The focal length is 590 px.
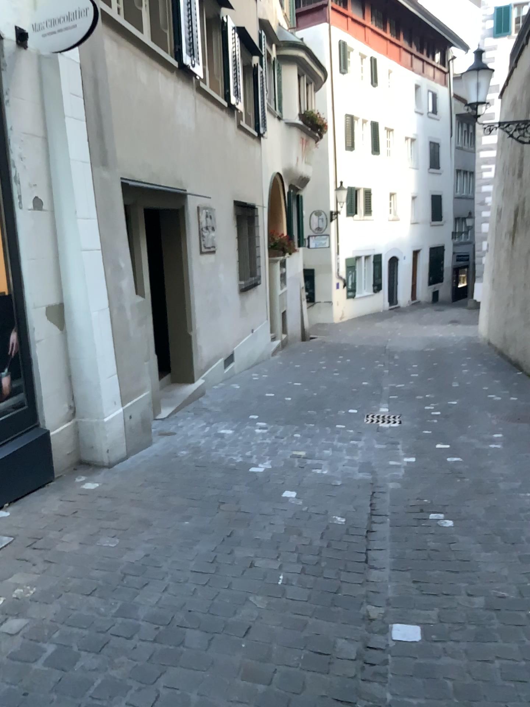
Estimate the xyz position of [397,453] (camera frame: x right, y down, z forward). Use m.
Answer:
(1.03, 0.83, 4.58)

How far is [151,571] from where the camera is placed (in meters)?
2.58

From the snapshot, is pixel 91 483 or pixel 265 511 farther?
pixel 91 483

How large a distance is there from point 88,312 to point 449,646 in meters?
2.94

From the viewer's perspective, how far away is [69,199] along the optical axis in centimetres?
383

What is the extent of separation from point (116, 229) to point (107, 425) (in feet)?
4.59

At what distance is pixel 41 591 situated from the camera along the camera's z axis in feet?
7.86

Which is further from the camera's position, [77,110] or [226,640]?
[77,110]

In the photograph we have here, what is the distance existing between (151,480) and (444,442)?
2.43 meters

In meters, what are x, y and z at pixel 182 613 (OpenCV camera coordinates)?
(-0.31, 1.02, 2.28)

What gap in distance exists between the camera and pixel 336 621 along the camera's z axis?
2.26 meters

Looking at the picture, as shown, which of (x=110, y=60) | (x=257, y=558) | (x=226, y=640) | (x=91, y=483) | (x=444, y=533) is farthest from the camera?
(x=110, y=60)

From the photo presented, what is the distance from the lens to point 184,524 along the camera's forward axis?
3.10 metres

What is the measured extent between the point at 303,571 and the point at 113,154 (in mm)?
3326

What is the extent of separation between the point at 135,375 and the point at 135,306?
1.90 ft

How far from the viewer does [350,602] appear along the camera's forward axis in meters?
2.40

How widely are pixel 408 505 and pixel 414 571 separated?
83cm

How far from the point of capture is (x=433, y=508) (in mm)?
3416

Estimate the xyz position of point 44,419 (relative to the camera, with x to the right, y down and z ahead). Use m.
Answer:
(-1.38, 0.47, 3.74)

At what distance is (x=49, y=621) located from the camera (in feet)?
7.18

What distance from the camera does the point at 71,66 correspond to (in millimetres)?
3773

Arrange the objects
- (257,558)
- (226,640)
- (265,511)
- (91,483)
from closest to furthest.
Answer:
(226,640), (257,558), (265,511), (91,483)
